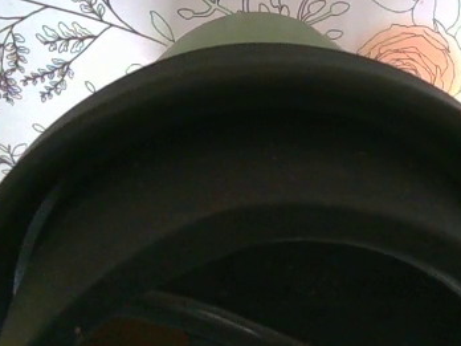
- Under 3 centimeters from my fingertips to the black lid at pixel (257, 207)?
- No.
